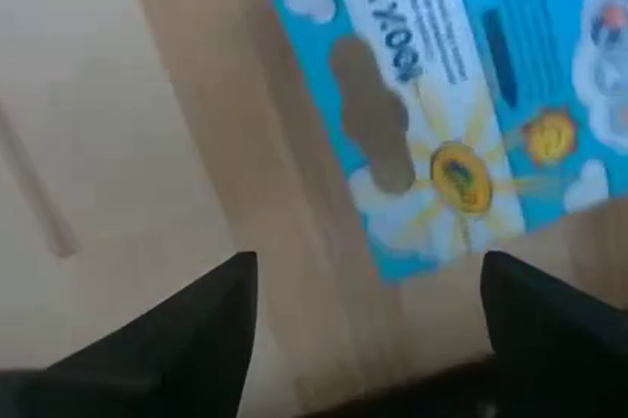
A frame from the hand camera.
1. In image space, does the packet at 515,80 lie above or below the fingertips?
The packet at 515,80 appears above the fingertips in the picture.
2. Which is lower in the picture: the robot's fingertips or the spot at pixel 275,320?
In the picture, the spot at pixel 275,320 appears lower than the robot's fingertips.
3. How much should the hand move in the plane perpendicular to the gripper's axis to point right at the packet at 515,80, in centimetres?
Approximately 3 cm right and 4 cm up.
